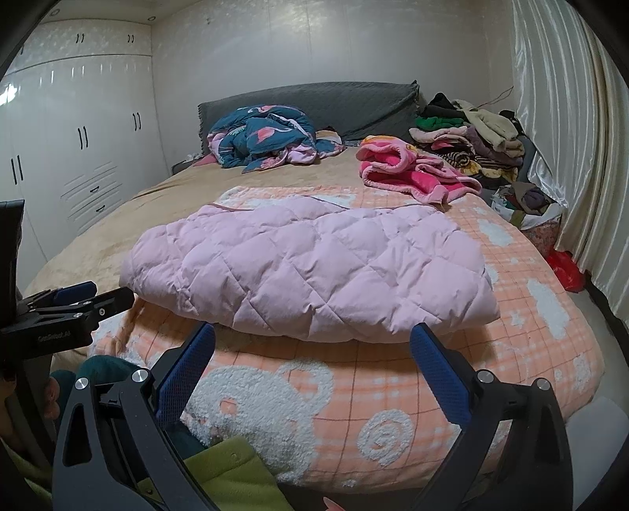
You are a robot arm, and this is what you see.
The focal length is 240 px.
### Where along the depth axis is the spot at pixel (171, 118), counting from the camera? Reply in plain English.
The spot at pixel (171, 118) lies at roughly 2226 mm from the camera.

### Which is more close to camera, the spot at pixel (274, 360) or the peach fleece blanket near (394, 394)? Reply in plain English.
Measured from the camera, the closer of the spot at pixel (274, 360) and the peach fleece blanket near (394, 394) is the peach fleece blanket near (394, 394).

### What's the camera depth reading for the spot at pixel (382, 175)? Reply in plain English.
From the lens, the spot at pixel (382, 175) is about 891 mm away.

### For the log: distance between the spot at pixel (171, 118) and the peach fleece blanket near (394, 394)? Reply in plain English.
A straight line from the spot at pixel (171, 118) to the peach fleece blanket near (394, 394) would be 3290 mm long.

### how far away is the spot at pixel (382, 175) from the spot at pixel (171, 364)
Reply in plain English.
The Euclidean distance from the spot at pixel (171, 364) to the spot at pixel (382, 175) measures 955 mm.

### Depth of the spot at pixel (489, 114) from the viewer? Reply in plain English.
In camera coordinates, the spot at pixel (489, 114) has a depth of 1301 mm.

